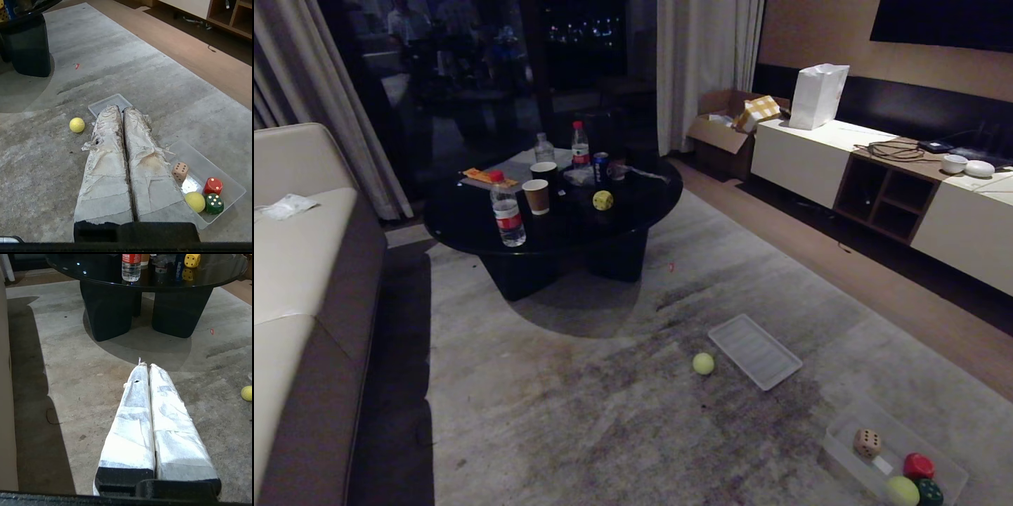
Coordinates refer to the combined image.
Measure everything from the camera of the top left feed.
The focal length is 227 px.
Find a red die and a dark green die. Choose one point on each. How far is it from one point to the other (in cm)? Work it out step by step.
Red die: pixel (213, 185), depth ≈ 71.9 cm
Dark green die: pixel (214, 204), depth ≈ 67.6 cm
Offset in the image plane ≈ 4.8 cm
Depth offset = 71.9 - 67.6 = 4.3 cm
Distance = √(offset in the image plane² + depth offset²) = √(4.8² + 4.3²) = 6.4 cm
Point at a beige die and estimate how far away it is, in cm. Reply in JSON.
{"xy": [180, 171], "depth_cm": 76.8}
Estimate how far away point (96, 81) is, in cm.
125.3
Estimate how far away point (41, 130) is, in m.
1.02
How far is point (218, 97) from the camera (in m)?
1.09
